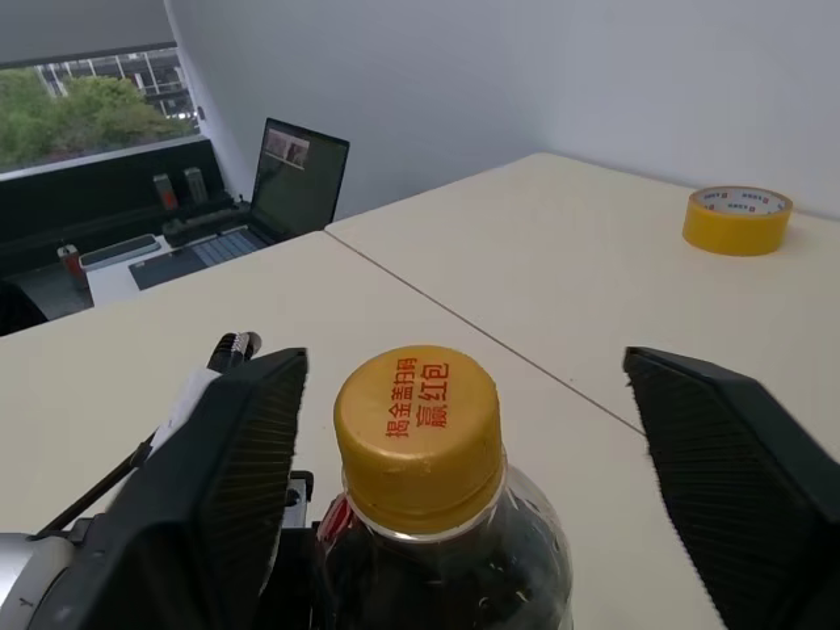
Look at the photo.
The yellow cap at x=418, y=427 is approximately 2.7 centimeters in width.
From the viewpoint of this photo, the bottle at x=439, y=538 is 8.5 centimeters away.
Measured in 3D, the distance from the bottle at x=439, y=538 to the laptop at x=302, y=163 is 95.1 centimeters.
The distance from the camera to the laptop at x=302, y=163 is 95.5 centimeters.
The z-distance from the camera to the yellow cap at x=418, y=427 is 8.2 centimeters.
